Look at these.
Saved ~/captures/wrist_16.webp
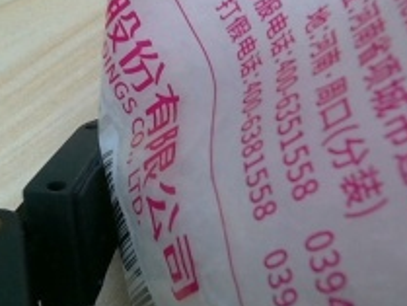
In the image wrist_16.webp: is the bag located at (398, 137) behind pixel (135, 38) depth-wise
no
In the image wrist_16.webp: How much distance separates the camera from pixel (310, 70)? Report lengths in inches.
2
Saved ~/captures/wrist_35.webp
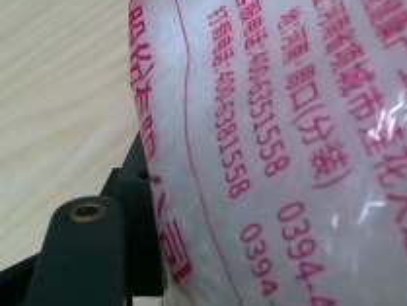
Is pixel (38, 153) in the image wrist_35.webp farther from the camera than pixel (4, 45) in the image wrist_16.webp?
yes
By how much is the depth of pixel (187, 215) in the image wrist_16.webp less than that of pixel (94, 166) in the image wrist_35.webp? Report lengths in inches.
4
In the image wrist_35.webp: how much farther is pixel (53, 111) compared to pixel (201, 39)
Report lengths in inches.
4
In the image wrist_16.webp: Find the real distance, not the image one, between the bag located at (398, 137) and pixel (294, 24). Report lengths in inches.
1
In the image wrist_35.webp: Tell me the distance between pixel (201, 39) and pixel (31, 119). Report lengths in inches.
5
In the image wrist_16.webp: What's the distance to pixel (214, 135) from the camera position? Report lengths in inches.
3
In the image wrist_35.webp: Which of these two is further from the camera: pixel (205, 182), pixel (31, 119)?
pixel (31, 119)
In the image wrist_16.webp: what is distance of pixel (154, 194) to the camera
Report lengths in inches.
3
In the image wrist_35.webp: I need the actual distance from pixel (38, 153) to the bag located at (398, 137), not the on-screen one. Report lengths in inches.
6
